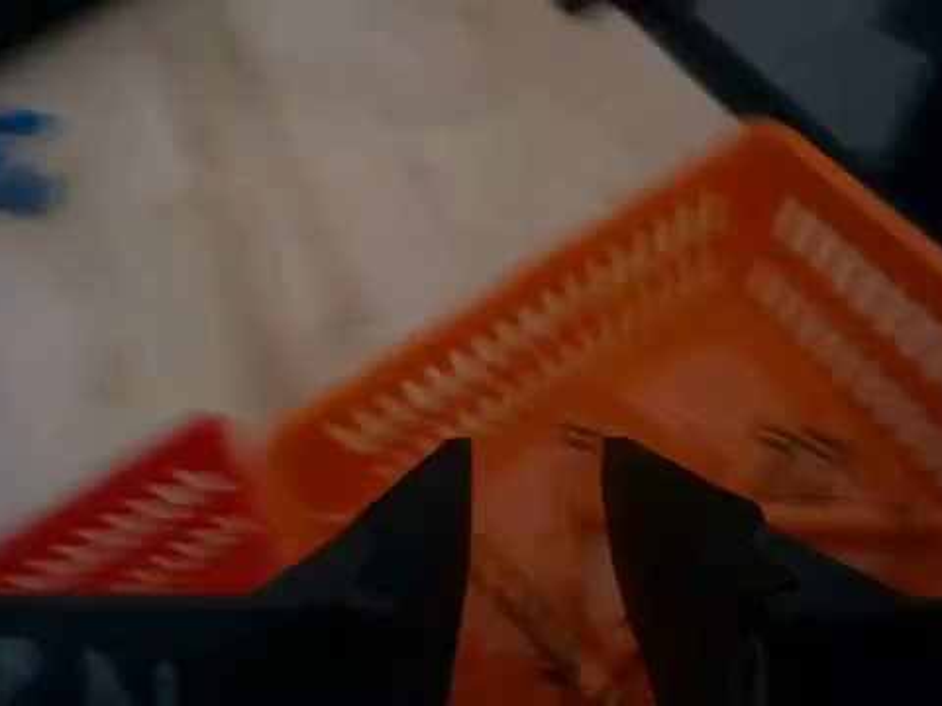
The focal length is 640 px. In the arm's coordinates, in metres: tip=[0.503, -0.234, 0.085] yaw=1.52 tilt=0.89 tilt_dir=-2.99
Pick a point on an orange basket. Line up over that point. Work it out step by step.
Orange basket: at (880, 373)
Spot straight below the gripper: (594, 560)
Offset right in the image: about 0.076 m
Offset up in the image: about 0.038 m
Image right, in the arm's axes = (cos(yaw), sin(yaw)) = (cos(1.52), sin(1.52)) = (0.051, 0.999)
Image up, in the arm's axes = (-sin(yaw), cos(yaw)) = (-0.999, 0.051)
Move = offset right * image right + offset up * image up = 0.076 * (0.051, 0.999) + 0.038 * (-0.999, 0.051) = (-0.034, 0.078) m
New position = tip + move = (0.503, -0.234) + (-0.034, 0.078) = (0.469, -0.156) m
Length of the move = sqrt((-0.034)^2 + 0.078^2) = 0.085 m
Already lined up (within 0.02 m)? 0.085 >= 0.02, so no
